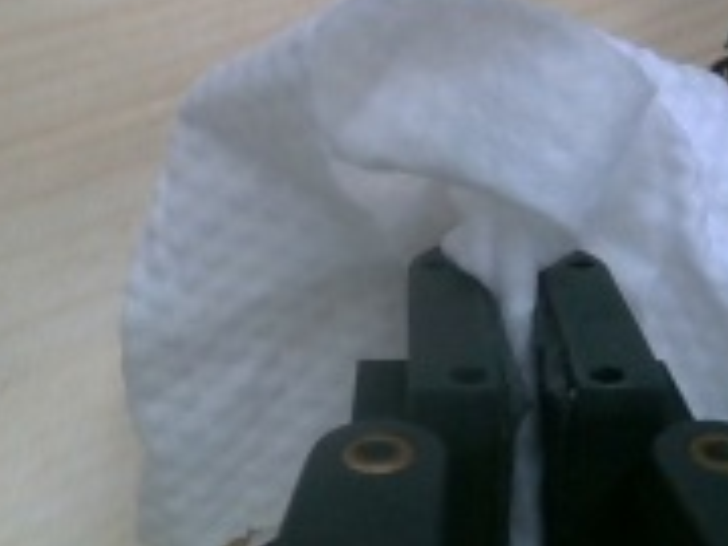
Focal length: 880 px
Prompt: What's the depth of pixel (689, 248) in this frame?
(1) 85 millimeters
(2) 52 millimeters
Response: 1

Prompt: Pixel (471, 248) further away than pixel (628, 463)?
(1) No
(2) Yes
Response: 2

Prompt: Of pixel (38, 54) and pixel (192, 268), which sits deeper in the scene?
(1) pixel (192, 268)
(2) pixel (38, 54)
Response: 2

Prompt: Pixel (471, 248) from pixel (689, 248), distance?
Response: 22 millimeters

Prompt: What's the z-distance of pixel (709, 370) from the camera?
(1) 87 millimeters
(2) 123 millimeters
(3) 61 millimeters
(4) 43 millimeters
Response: 1

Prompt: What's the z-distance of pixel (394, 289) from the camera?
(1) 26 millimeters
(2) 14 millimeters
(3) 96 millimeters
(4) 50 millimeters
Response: 3

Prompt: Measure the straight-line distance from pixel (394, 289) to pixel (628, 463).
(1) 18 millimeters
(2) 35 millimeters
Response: 2

